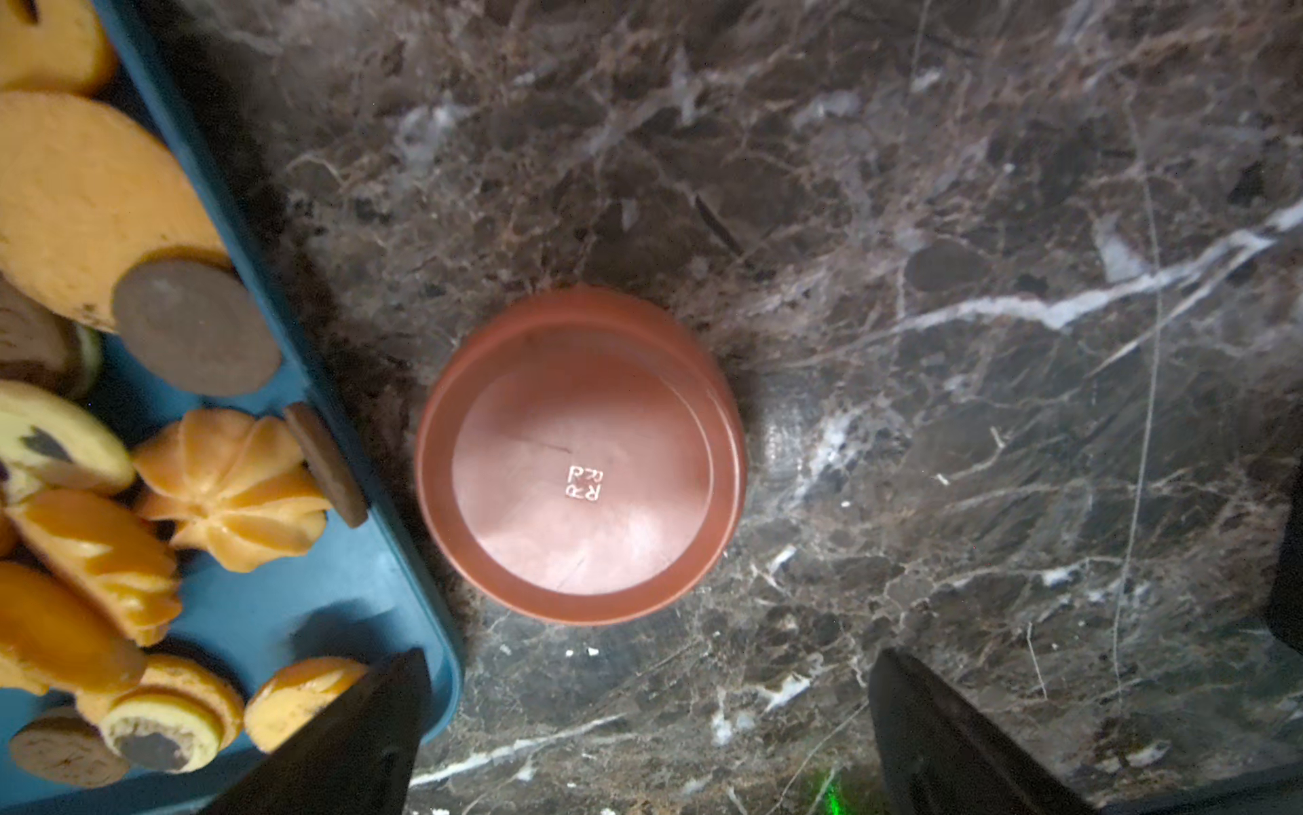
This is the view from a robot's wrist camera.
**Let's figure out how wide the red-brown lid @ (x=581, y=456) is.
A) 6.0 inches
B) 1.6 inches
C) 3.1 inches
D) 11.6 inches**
C) 3.1 inches

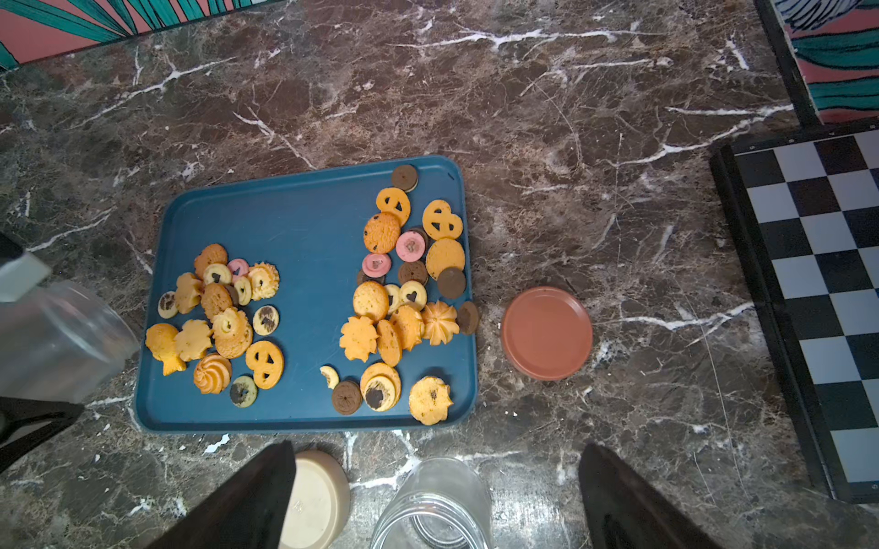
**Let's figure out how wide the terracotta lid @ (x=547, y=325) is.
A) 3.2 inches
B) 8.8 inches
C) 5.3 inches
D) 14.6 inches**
A) 3.2 inches

